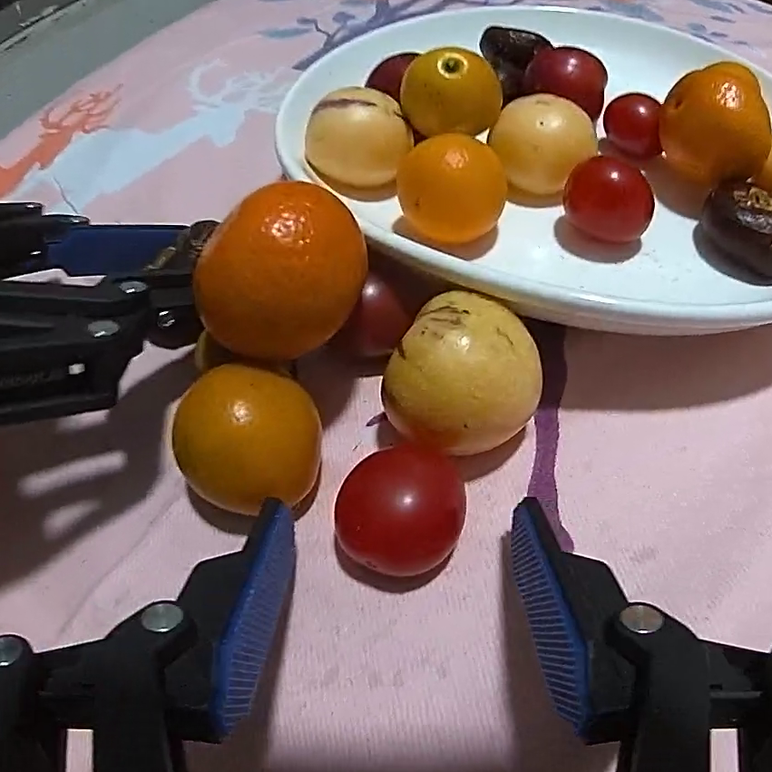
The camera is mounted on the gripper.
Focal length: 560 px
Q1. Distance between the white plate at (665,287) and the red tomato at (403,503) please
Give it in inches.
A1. approx 4.5in

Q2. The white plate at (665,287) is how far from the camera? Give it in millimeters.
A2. 168mm or so.

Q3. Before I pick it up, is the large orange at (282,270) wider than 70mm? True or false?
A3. false

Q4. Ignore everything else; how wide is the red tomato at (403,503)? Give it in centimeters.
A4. Roughly 2.8cm.

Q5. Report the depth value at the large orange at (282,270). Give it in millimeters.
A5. 120mm, roughly.

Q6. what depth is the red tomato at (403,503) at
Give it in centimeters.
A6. Looks like 11.7cm.

